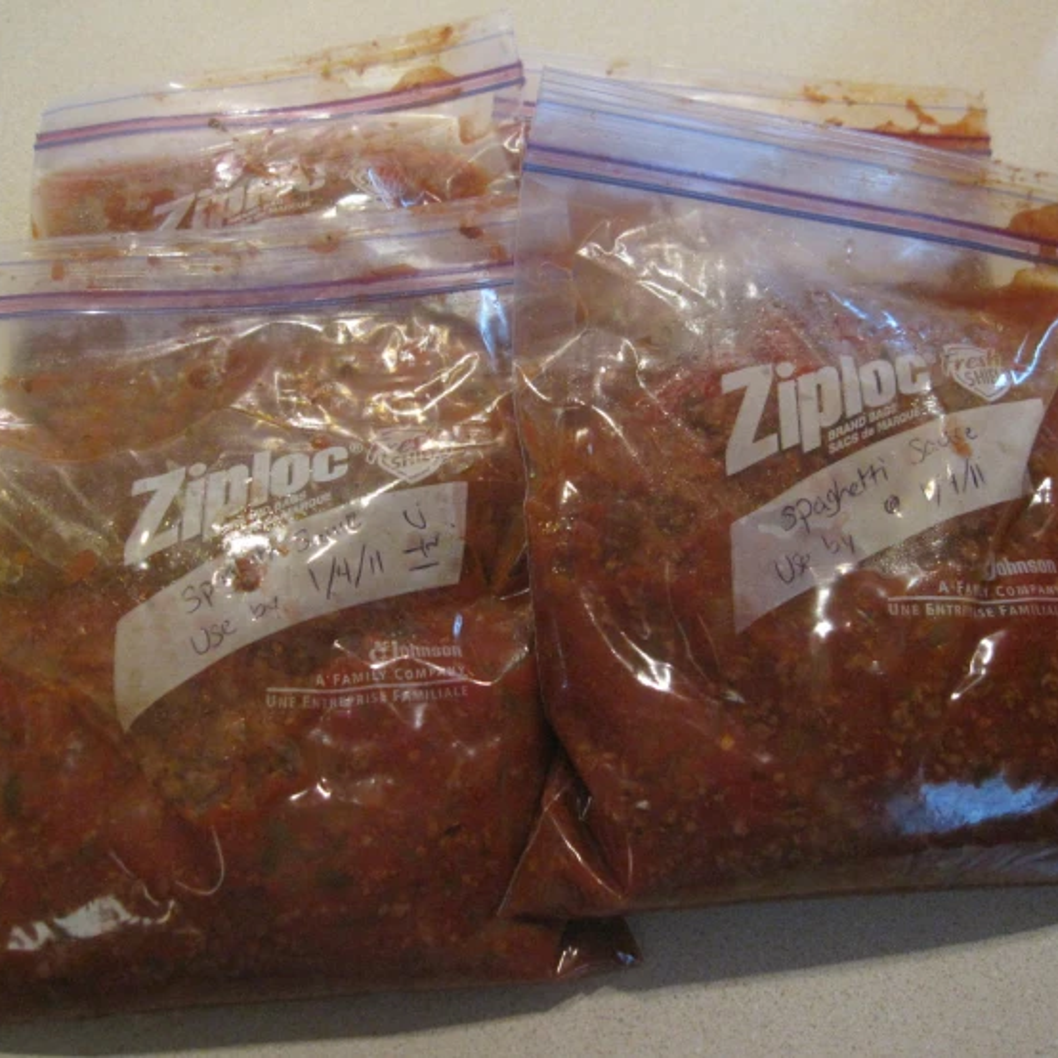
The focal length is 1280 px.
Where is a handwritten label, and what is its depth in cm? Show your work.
Pixel: (291, 585)
Edge pixels: (115, 669), (463, 505)
Span in pixels = √((463 − 115)² + (669 − 505)²) = 385 px
Actual span ≈ 10.0 cm
Depth = focal length × actual span / span in pixels = 1280 × 10.0 / 385 = 33.2 cm
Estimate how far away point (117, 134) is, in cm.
42.3
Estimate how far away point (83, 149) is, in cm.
42.4
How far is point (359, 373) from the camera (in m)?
0.36
